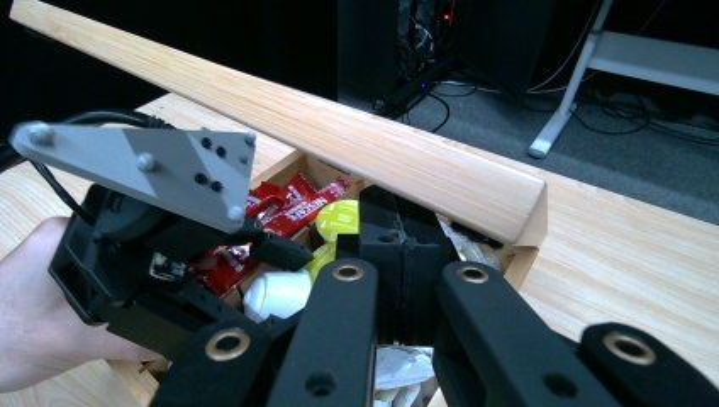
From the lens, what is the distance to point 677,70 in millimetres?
1334

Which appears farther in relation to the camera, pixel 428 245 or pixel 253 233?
pixel 253 233

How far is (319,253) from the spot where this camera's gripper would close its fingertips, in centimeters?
15.5

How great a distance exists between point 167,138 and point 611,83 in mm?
2179

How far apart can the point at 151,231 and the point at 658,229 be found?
437 mm

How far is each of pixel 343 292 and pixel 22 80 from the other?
99.4 cm

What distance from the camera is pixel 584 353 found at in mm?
56

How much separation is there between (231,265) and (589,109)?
6.300ft

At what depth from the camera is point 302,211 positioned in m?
0.293

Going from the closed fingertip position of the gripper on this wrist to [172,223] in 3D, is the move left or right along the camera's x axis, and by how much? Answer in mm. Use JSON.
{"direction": "left", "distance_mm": 82}

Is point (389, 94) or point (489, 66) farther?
point (489, 66)

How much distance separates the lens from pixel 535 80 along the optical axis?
5.933 feet

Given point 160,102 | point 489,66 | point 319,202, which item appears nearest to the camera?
point 319,202

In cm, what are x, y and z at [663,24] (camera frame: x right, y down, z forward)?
(114.4, -67.1, 137.5)

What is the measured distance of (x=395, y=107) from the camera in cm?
166.3

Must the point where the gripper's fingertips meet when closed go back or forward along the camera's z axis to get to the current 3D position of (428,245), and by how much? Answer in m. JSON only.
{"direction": "back", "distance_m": 0.030}

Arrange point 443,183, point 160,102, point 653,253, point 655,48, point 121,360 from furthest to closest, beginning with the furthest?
1. point 655,48
2. point 160,102
3. point 653,253
4. point 121,360
5. point 443,183

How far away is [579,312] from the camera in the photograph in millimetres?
302

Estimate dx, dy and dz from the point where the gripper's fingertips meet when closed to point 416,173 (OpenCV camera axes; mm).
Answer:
(5, -13, -26)

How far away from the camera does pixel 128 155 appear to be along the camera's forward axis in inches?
4.81

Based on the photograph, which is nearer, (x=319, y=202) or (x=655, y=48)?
(x=319, y=202)

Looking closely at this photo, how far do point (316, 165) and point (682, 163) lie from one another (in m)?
1.663

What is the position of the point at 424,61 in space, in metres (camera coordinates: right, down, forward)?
(0.316, -0.679, 1.765)

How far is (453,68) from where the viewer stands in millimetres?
1951

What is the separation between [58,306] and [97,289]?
0.122 ft

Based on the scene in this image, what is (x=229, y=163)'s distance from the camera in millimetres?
160

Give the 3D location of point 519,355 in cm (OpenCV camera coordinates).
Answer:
(2.3, 2.2, 5.2)
